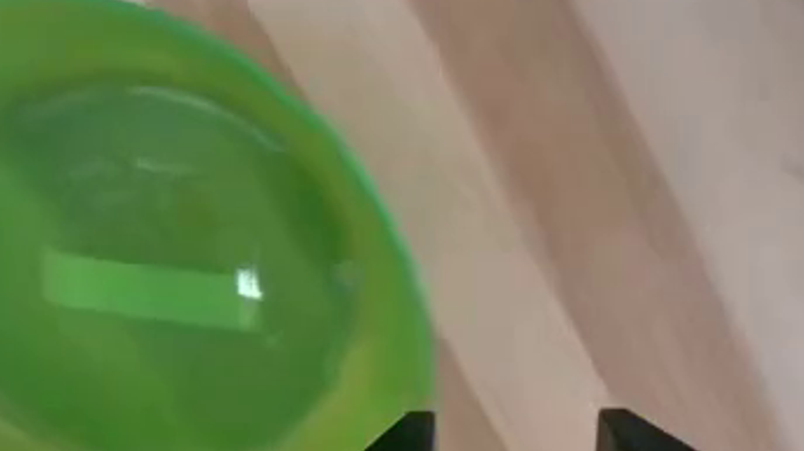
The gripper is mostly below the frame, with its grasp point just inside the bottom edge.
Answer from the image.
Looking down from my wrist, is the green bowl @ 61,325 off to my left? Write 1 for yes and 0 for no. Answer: 1
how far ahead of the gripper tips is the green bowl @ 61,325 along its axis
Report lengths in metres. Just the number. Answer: 0.060
